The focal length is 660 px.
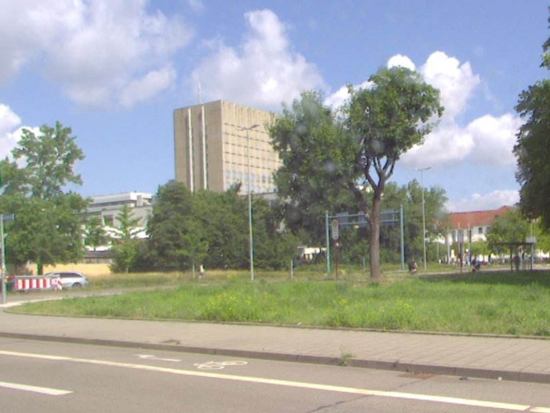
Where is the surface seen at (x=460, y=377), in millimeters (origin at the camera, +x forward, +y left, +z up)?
(9005, -2646, -2343)

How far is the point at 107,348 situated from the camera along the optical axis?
46.1 ft

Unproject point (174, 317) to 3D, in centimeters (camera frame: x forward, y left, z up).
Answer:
(1798, 261, -284)

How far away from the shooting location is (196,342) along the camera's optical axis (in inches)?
534

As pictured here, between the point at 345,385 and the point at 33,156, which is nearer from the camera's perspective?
the point at 345,385

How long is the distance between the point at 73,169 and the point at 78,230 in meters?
6.22

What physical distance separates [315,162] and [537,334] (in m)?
21.7

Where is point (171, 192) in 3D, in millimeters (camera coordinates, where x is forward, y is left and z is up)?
(80866, 11746, 1515)

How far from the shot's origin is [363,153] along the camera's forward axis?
34257 millimetres

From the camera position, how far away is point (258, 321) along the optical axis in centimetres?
1600

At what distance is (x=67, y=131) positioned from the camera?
68045 millimetres

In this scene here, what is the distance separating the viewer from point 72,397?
27.7ft

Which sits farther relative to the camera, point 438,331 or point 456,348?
point 438,331

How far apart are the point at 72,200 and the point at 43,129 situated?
876cm

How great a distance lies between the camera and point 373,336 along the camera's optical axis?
42.0ft

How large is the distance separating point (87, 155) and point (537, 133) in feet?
151

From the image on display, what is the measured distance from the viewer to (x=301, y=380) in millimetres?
9220

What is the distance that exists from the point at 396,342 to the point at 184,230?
228 ft

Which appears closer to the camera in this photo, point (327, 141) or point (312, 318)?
point (312, 318)

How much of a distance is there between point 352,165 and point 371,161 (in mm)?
1031

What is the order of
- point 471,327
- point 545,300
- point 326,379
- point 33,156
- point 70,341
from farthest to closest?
point 33,156
point 545,300
point 70,341
point 471,327
point 326,379

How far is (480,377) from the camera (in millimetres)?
8894

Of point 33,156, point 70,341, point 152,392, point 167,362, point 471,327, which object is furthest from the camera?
point 33,156
